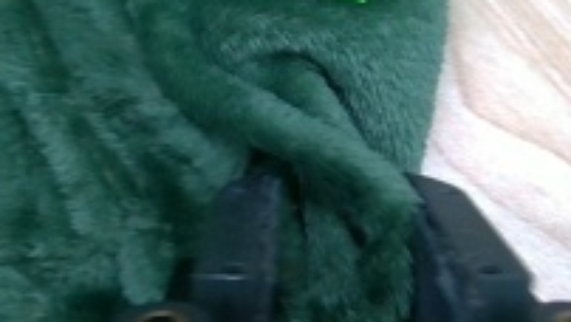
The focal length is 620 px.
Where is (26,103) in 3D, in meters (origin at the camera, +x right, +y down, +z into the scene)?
(-0.036, -0.008, 0.085)

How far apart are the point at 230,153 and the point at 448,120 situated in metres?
0.049

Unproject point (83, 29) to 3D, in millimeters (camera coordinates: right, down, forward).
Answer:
(-31, -20, 96)

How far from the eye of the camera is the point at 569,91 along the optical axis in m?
0.119

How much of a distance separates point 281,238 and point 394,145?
0.074ft

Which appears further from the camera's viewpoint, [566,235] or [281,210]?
[566,235]

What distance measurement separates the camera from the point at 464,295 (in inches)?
2.69

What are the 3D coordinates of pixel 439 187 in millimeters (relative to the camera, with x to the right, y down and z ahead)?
(22, 4, 88)

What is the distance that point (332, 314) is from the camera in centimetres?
8.1

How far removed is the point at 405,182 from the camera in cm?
8.6

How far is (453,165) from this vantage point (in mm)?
116

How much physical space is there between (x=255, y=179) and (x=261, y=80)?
0.015 meters

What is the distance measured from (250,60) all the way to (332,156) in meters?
0.020

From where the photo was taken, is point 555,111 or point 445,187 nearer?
point 445,187

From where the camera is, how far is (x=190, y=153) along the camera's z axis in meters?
0.090

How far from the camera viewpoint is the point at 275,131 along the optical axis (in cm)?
8.6

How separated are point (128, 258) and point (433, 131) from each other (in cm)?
6.5

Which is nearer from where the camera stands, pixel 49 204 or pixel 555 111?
pixel 49 204

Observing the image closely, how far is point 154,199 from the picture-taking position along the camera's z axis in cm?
8.6

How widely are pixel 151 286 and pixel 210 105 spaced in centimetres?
2.7

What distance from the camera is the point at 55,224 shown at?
7.9 centimetres
